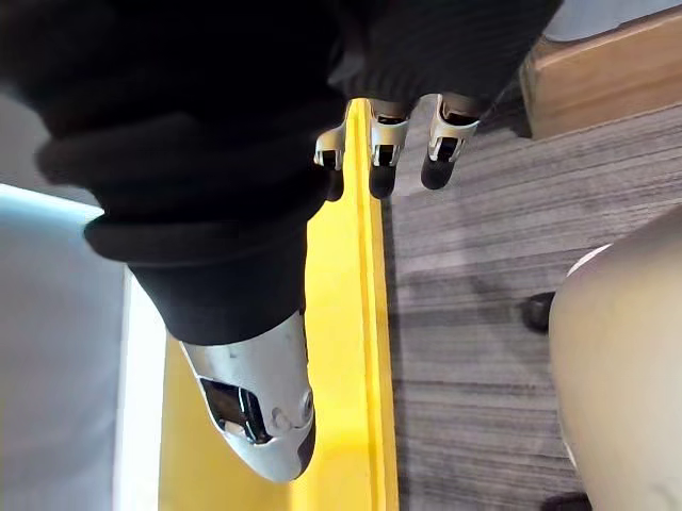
> Is point column 212, row 287 farther from the camera than the grey plank floor seen at column 480, row 320? Return a boolean.
False
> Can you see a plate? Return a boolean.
False
> What is the direct line distance between point column 531, row 468 and point column 195, row 320?
About 618 mm.
